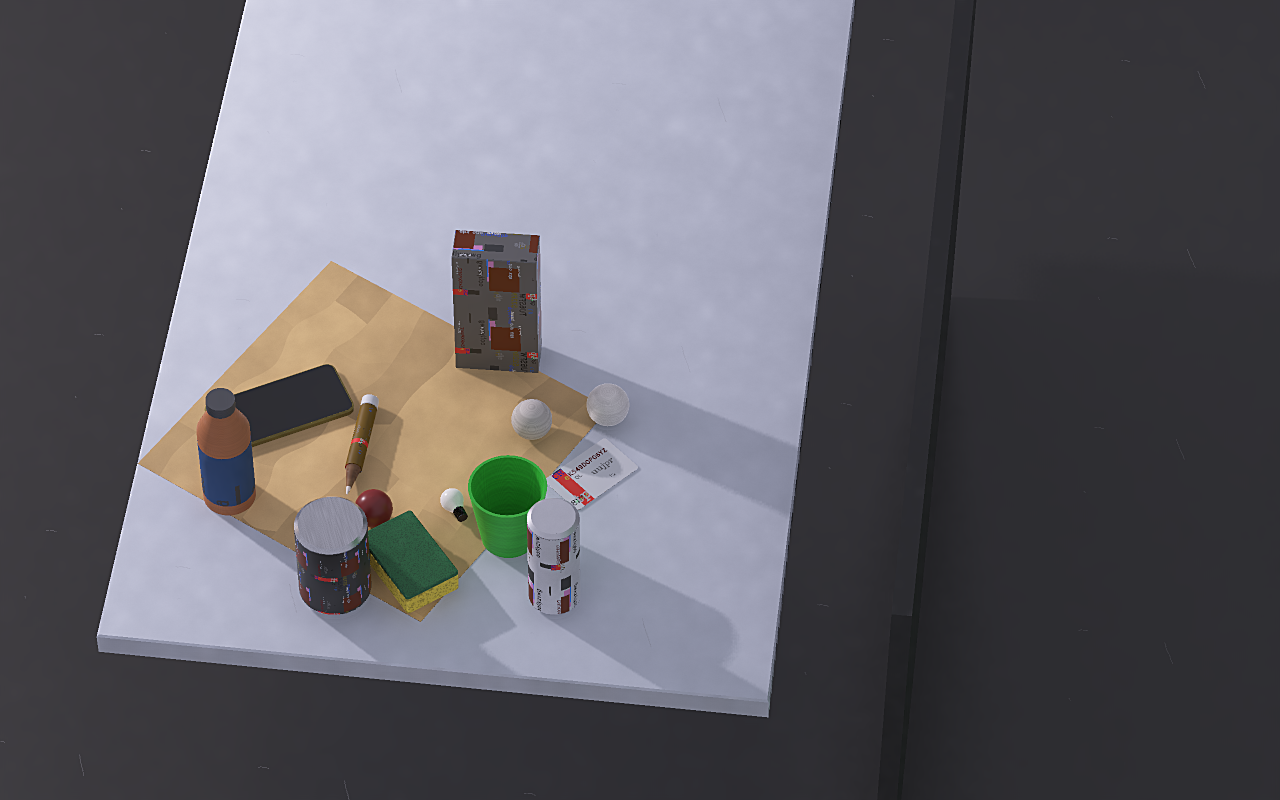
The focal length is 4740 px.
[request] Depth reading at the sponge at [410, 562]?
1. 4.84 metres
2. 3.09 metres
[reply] 1. 4.84 metres
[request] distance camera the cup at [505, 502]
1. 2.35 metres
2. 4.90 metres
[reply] 2. 4.90 metres
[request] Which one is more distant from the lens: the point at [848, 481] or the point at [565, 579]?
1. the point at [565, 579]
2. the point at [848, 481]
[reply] 2. the point at [848, 481]
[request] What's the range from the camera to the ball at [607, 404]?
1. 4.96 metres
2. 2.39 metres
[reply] 1. 4.96 metres
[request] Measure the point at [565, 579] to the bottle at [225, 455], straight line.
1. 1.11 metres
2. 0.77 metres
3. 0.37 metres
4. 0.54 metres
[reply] 3. 0.37 metres
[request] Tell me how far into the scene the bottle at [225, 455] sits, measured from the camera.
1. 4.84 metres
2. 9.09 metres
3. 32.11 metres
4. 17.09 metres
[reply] 1. 4.84 metres
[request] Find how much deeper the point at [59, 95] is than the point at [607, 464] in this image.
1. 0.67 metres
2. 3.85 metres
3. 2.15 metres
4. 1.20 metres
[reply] 4. 1.20 metres
